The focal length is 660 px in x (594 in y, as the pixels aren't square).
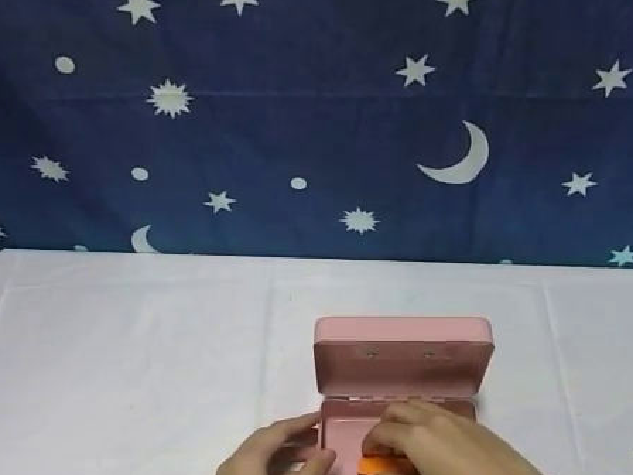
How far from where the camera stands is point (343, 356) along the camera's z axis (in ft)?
1.704

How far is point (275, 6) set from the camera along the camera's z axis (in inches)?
19.46

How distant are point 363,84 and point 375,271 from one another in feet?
0.688

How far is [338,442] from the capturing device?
51.4 centimetres

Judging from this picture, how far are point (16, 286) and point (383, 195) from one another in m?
0.373

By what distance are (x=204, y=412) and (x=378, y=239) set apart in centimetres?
24.8

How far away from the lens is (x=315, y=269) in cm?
66.4

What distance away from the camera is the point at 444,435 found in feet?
1.351

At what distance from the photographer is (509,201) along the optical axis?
0.615 m

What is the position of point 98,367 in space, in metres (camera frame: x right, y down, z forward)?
(-0.197, 0.130, 0.586)

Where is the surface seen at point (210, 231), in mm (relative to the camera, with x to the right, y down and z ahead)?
(-104, -5, 658)

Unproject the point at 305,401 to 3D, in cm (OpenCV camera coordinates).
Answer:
(-1.0, 15.4, 54.6)

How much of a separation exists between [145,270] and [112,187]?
0.100 metres

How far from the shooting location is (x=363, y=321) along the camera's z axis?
0.459 meters

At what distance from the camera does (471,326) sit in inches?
17.58

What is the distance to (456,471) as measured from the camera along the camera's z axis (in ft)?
1.272
